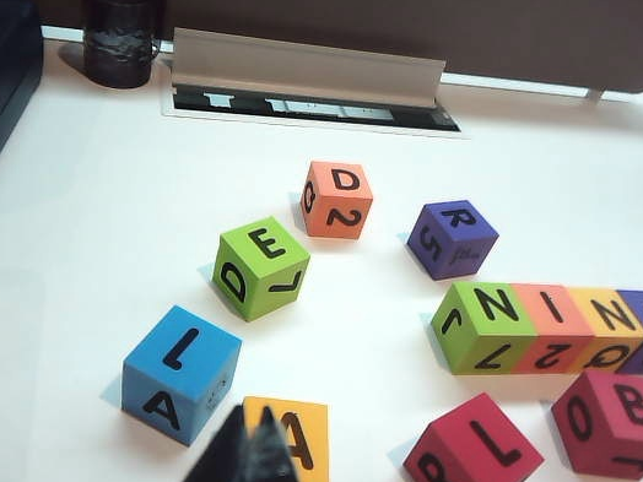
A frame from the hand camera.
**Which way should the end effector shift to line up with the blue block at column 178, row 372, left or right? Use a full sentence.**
From the hand's current position, the blue block at column 178, row 372 is to the left.

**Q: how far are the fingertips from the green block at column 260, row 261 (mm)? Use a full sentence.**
The distance separating the green block at column 260, row 261 from the fingertips is 309 mm.

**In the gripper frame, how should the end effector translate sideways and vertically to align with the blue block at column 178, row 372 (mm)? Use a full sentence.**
To center the blue block at column 178, row 372 on the tool axis, the gripper moves 65 mm left and 160 mm down.

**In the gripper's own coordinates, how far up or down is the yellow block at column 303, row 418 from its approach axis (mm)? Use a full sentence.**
The TCP, moving up or down in the tool frame to center on the yellow block at column 303, row 418, needs to go 179 mm down.

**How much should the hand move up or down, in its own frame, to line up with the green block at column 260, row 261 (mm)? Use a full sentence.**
The up/down move of the end effector in its own frame that lines it up with the green block at column 260, row 261 is 152 mm down.

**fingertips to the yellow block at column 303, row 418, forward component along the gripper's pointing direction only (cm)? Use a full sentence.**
Projected onto the approach axis, the distance from the fingertips to the yellow block at column 303, row 418 comes to 15.3 cm.

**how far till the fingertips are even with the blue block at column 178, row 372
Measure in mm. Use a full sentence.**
Measured along the approach axis, the fingertips are short of the blue block at column 178, row 372 by 168 mm.

